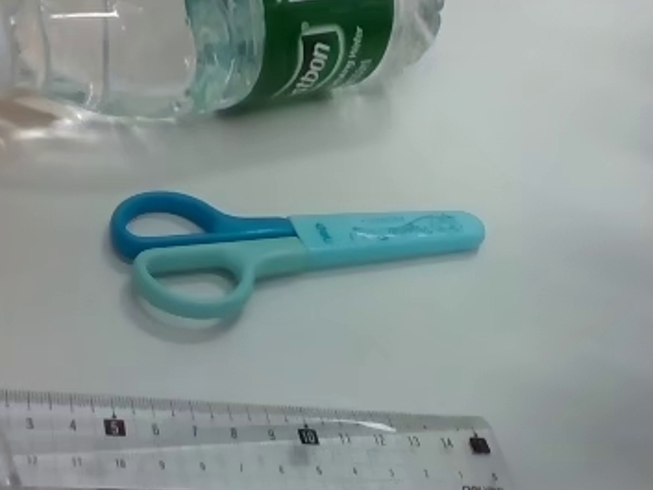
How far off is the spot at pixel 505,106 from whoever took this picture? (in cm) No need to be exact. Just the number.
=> 45
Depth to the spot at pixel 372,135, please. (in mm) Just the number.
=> 405
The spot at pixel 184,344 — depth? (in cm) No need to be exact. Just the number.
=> 30
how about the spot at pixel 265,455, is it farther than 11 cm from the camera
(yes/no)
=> yes
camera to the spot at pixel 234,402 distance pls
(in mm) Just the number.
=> 291
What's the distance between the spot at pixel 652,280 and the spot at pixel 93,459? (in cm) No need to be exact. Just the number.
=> 21
